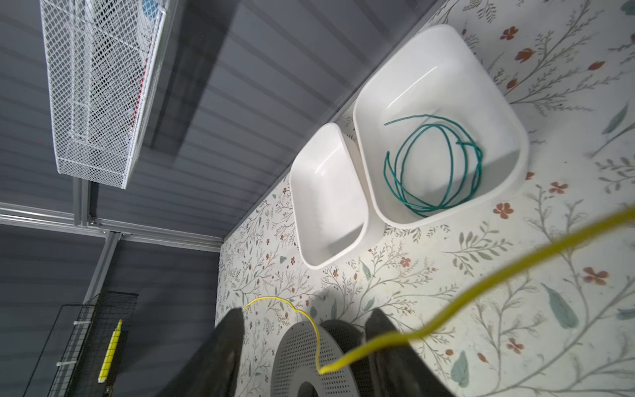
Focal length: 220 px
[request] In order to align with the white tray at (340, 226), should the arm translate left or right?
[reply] right
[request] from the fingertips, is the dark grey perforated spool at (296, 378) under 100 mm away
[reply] no
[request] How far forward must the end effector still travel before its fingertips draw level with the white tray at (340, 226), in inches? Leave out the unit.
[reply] 12
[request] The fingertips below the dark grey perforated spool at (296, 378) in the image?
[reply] no
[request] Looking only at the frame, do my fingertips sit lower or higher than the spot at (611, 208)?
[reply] lower
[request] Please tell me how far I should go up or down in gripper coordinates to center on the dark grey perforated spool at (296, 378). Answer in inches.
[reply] down 12
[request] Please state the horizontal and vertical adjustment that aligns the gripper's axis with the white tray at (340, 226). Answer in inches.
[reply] right 3; down 6
